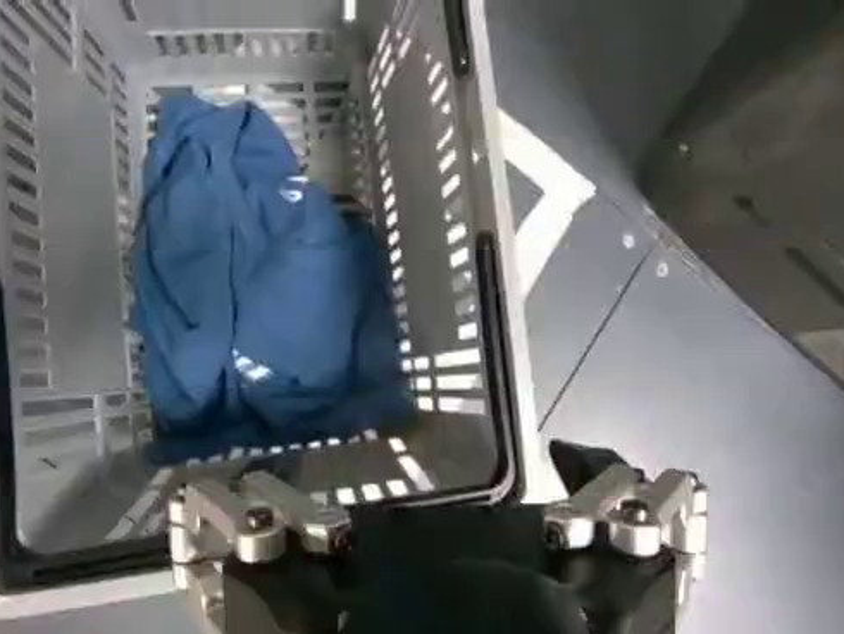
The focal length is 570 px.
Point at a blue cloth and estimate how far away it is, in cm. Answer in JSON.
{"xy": [260, 276], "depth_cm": 48.6}
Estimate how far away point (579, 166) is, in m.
0.606
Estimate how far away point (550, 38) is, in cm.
62.3
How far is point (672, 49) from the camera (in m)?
0.644
